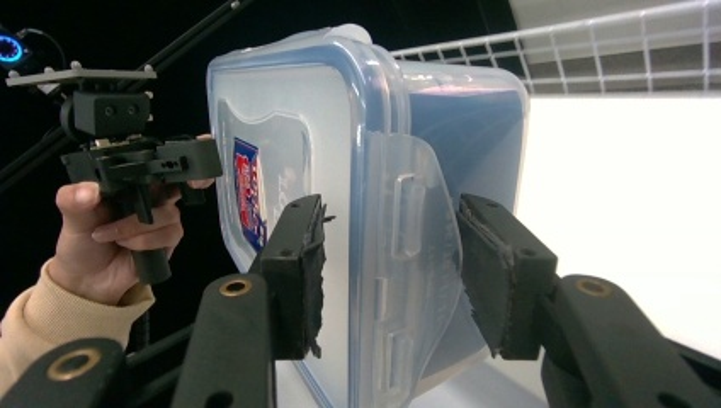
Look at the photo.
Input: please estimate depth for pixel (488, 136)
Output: 10.8 centimeters.
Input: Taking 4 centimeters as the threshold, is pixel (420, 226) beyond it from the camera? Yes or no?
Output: Yes.
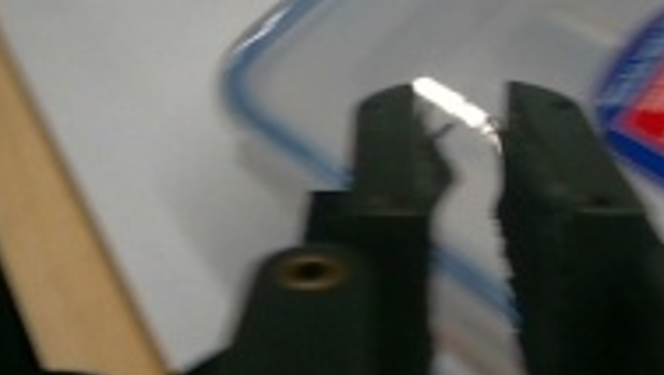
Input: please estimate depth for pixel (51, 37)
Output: 29.8 centimeters.
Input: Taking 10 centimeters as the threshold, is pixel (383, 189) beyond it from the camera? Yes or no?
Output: No.
